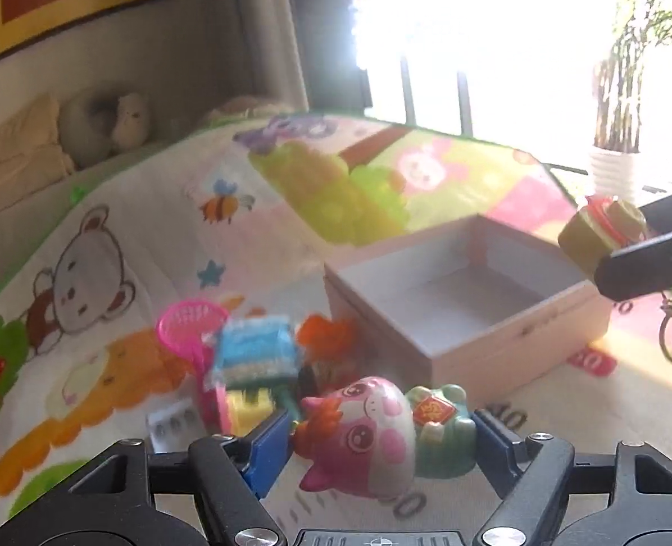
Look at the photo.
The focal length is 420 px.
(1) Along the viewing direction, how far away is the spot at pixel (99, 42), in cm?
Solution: ~108.2 cm
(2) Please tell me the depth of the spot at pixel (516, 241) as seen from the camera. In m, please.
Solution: ~0.414 m
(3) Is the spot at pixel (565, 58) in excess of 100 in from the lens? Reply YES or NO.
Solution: NO
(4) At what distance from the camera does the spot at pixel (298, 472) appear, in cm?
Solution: ~26.7 cm
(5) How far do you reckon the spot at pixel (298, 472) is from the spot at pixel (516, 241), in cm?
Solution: ~31.4 cm
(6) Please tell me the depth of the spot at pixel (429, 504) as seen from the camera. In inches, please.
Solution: ~8.8 in
